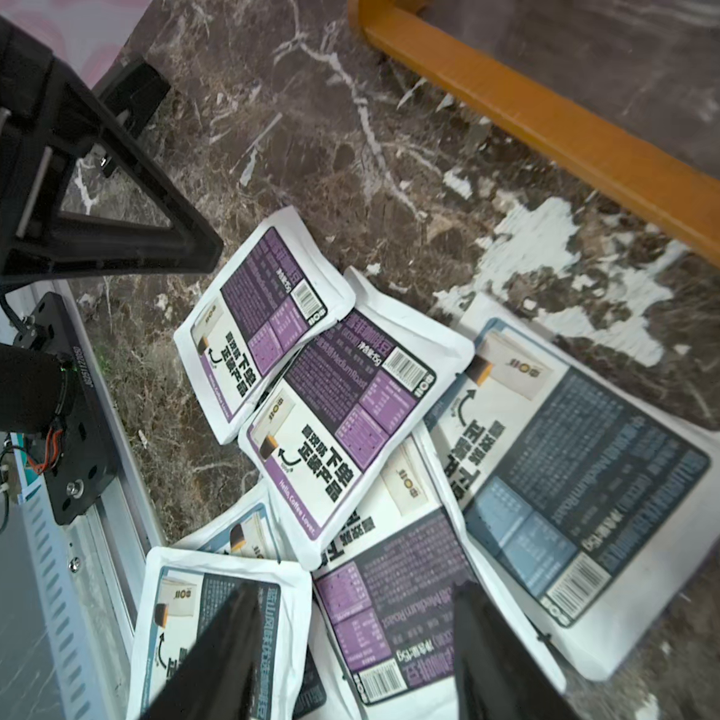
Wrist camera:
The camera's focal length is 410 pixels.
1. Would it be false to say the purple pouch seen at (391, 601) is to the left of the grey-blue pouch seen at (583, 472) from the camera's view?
no
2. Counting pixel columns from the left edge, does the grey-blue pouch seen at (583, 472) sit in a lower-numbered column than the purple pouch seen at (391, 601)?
no
